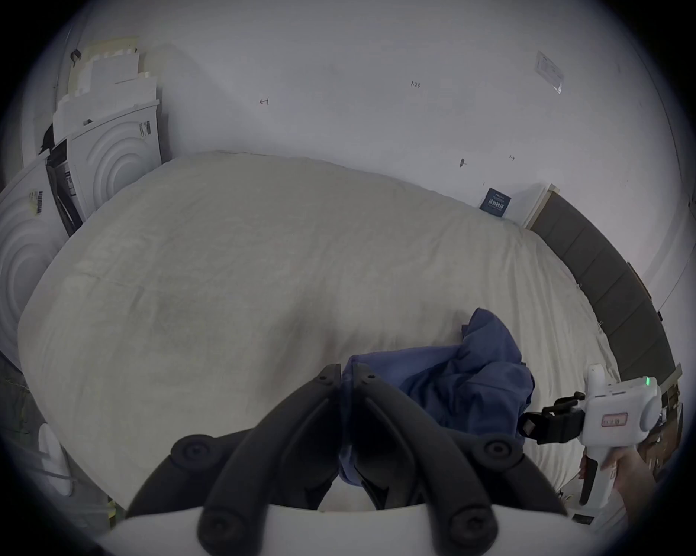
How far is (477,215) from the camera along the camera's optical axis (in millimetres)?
812

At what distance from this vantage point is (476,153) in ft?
2.638

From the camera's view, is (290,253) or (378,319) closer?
(378,319)

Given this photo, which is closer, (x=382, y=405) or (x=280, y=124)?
(x=382, y=405)

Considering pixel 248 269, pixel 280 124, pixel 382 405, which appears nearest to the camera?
pixel 382 405

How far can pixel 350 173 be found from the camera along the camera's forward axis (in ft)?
2.603

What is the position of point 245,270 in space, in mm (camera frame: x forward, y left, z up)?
(333, 173, 13)

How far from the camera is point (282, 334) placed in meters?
0.272

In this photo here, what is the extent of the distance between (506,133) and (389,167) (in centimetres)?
66.1

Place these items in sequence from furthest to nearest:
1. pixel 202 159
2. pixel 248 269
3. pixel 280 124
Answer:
1. pixel 280 124
2. pixel 202 159
3. pixel 248 269

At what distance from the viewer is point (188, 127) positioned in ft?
2.384

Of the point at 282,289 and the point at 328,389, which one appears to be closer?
the point at 328,389

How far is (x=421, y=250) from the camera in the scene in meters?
0.476

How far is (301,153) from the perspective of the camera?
884 millimetres

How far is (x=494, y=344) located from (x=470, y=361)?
4.6 cm

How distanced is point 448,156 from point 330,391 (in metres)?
1.108

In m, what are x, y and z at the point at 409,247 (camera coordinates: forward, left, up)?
(0.475, -0.143, 0.070)

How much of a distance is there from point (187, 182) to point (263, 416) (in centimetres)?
72.0

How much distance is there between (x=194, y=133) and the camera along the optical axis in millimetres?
757

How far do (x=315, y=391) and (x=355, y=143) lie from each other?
1.012 metres

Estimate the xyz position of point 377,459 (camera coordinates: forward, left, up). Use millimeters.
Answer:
(65, -12, -75)

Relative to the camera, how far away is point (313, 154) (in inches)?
34.86

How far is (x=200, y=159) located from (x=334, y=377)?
1.048 m
